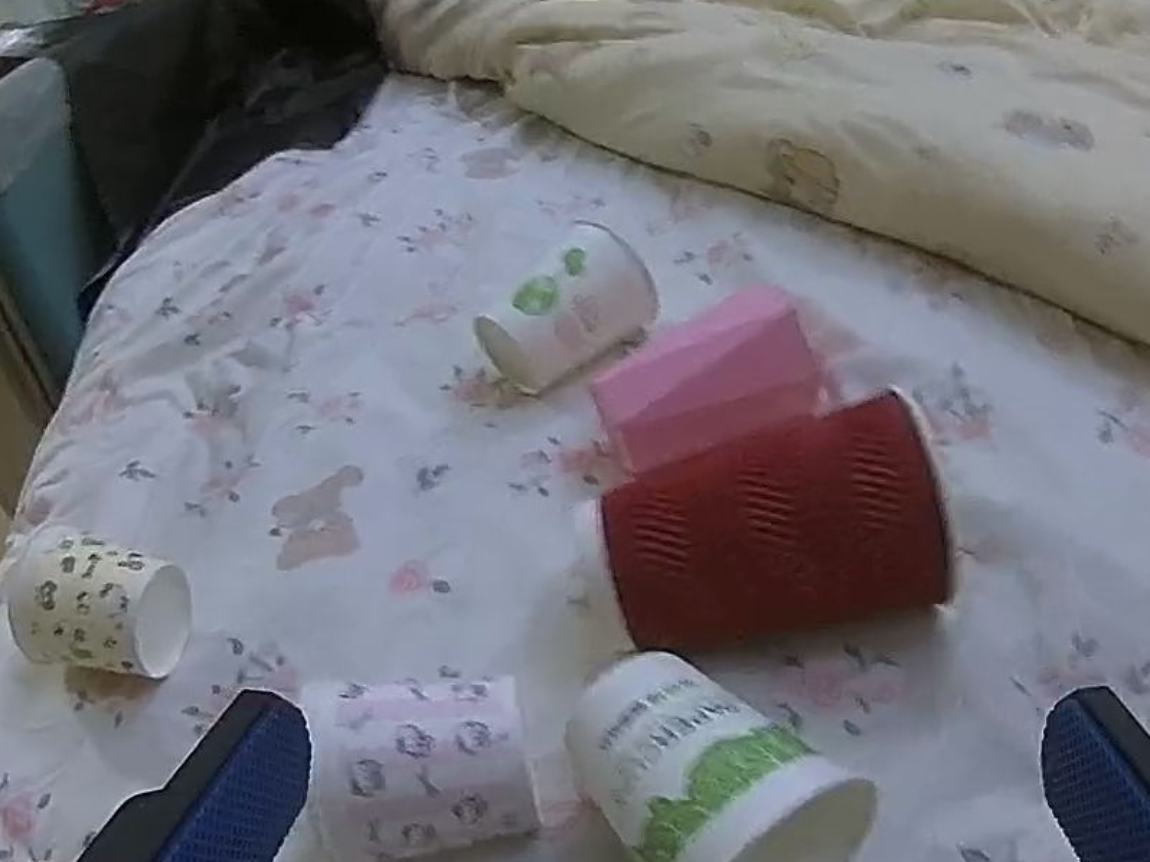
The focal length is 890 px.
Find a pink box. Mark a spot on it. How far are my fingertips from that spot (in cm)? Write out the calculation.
Where the fingertips would meet: pixel (683, 690), depth ≈ 12.9 cm
Pink box: pixel (715, 374), depth ≈ 39.3 cm
Forward = object depth - fingertip depth = 39.3 - 12.9 = 26.4 cm
Right of the fingertips ≈ 1.6 cm
Down from the fingertips ≈ -6.8 cm
Distance = √(forward² + right² + down²) = √(26.4² + 1.6² + (-6.8)²) = 27.3 cm
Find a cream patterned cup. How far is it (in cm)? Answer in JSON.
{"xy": [95, 604], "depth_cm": 31.6}
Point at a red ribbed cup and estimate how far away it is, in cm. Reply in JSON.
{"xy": [780, 525], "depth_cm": 29.9}
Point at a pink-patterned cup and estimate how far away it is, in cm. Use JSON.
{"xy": [420, 777], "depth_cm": 25.3}
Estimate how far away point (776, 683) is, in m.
0.318
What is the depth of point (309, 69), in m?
1.017
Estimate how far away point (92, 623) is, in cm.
31.5
